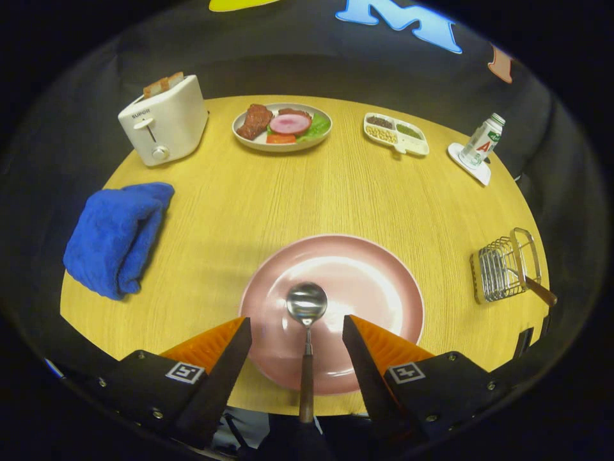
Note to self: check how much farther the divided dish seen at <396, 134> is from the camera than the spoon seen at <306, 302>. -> 21.4 cm
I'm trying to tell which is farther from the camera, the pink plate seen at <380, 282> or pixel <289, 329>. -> The pink plate seen at <380, 282>
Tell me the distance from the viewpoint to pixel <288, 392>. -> 16.3 cm
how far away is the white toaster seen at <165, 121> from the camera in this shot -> 24.7 cm
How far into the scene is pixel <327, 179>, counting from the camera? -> 34.3 cm
